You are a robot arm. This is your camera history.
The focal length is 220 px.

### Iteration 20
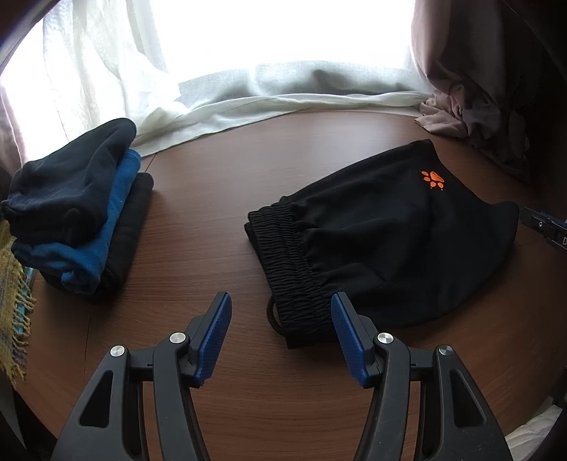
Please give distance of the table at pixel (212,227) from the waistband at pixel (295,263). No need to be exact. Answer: Approximately 11 centimetres
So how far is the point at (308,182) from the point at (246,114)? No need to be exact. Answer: Approximately 26 centimetres
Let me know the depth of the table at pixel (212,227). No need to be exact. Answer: Approximately 24 centimetres

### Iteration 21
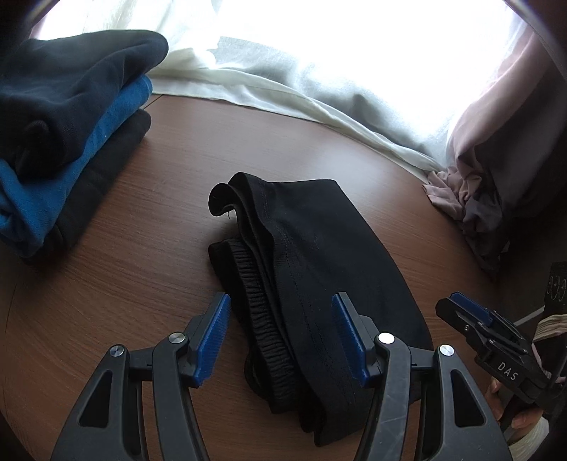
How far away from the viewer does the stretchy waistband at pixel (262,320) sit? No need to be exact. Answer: Approximately 13 centimetres
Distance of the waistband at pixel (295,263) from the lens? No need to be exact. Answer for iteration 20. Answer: Approximately 17 centimetres
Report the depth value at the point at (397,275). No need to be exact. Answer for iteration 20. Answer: Approximately 16 centimetres
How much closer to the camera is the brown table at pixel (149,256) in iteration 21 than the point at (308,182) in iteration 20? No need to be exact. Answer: 12 centimetres
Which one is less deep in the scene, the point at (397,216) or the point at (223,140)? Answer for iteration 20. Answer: The point at (397,216)
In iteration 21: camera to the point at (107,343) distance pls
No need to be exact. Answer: Approximately 10 centimetres
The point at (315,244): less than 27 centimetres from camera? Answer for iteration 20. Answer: Yes
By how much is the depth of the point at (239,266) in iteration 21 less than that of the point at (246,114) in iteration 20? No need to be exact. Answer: 27 centimetres
